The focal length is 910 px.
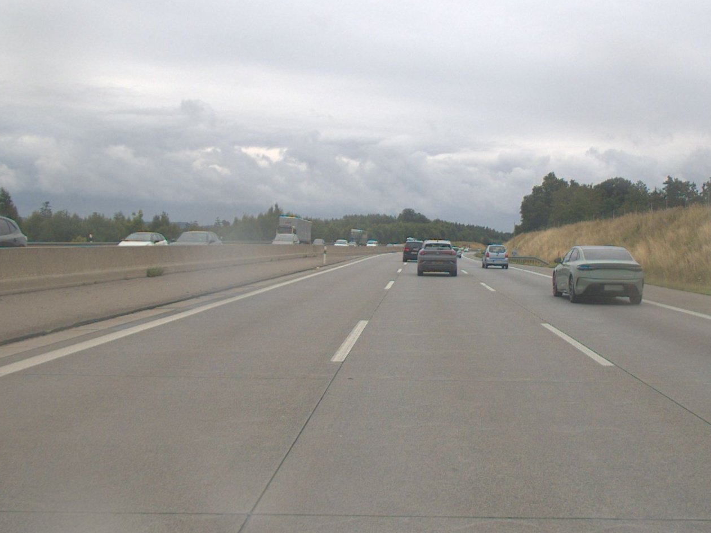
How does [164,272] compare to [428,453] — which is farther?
[164,272]

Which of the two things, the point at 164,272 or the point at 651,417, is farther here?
the point at 164,272

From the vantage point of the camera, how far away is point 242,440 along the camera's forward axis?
7.08 metres

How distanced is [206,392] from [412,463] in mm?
3565

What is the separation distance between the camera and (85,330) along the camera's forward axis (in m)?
15.6

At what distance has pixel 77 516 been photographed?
5.13m

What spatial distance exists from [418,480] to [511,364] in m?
5.64

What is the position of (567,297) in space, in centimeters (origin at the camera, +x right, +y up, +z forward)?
(597, -84, 2528)

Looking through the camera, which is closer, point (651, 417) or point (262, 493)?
point (262, 493)

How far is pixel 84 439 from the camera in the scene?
280 inches

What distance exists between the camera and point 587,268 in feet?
73.2

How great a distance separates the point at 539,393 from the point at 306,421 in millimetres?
2693

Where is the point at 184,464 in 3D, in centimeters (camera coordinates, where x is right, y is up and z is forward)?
(-115, -127, 629)

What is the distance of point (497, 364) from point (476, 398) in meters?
2.49

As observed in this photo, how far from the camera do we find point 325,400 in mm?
8673

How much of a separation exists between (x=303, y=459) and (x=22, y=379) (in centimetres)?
485

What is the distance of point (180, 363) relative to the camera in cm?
1143

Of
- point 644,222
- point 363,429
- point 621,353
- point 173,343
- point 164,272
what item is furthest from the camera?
point 644,222

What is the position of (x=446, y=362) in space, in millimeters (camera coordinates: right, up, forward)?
(1166, -1166, 11602)

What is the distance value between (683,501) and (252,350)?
8053 millimetres

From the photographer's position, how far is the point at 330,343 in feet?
45.0

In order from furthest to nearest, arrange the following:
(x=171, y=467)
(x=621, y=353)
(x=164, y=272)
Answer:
(x=164, y=272), (x=621, y=353), (x=171, y=467)

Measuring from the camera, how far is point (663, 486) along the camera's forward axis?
221 inches
